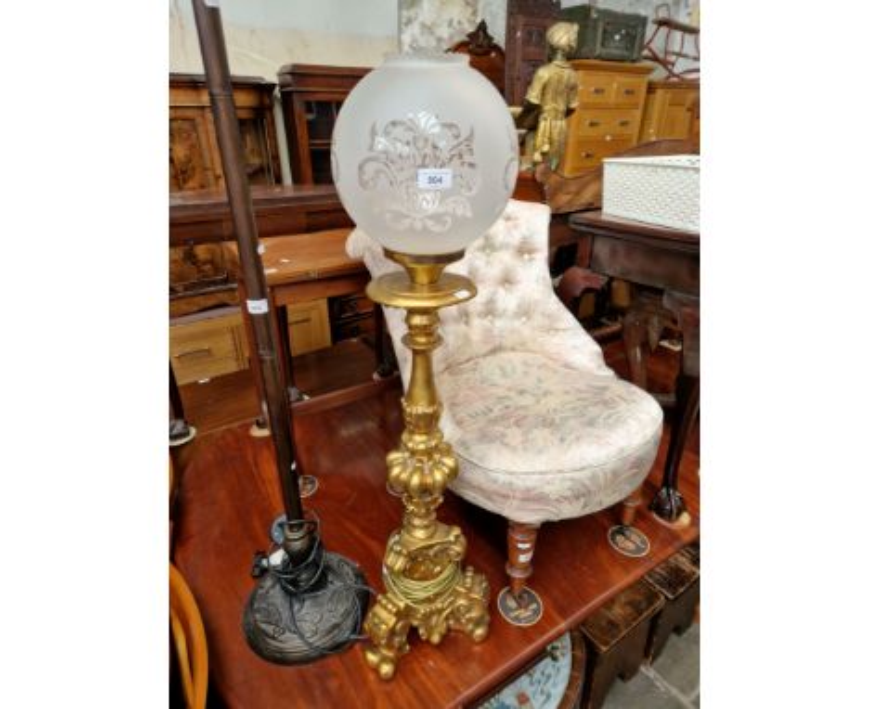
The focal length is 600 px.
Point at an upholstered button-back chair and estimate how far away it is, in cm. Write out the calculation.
Location: (526, 390)
Opposite edges: (470, 245), (578, 513)
Size in the image = sqrt((578 - 470)^2 + (513 - 245)^2) = 289 px
Real size ≈ 55.6 cm
Distance from the camera = focal length * real size / size in the image = 600 * 55.6 / 289 = 115.4 cm
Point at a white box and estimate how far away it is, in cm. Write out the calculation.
Location: (654, 190)
Opposite edges: (604, 182), (699, 197)
Size in the image = sqrt((699 - 604)^2 + (197 - 182)^2) = 96 px
Real size ≈ 21.1 cm
Distance from the camera = focal length * real size / size in the image = 600 * 21.1 / 96 = 131.9 cm
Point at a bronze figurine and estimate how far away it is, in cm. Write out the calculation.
Location: (550, 99)
Opposite edges: (537, 164), (565, 23)
Size in the image = sqrt((565 - 537)^2 + (164 - 23)^2) = 144 px
Real size ≈ 37.7 cm
Distance from the camera = focal length * real size / size in the image = 600 * 37.7 / 144 = 157.1 cm
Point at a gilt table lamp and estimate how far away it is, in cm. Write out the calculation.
Location: (422, 221)
Opposite edges: (389, 678), (422, 54)
Size in the image = sqrt((422 - 389)^2 + (678 - 54)^2) = 625 px
Real size ≈ 75.4 cm
Distance from the camera = focal length * real size / size in the image = 600 * 75.4 / 625 = 72.4 cm
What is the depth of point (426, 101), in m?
0.68
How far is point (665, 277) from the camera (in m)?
1.31
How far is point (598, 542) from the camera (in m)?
1.30
